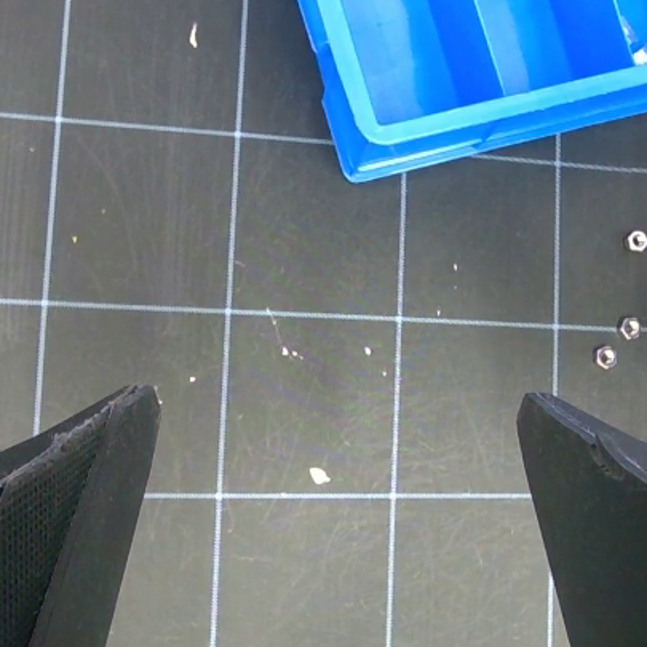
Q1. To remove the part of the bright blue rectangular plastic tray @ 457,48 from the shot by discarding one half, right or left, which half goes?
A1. right

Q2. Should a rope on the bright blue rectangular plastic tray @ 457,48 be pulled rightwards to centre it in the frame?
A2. no

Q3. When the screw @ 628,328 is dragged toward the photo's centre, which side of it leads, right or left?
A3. left

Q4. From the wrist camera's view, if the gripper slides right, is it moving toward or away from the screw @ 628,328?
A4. toward

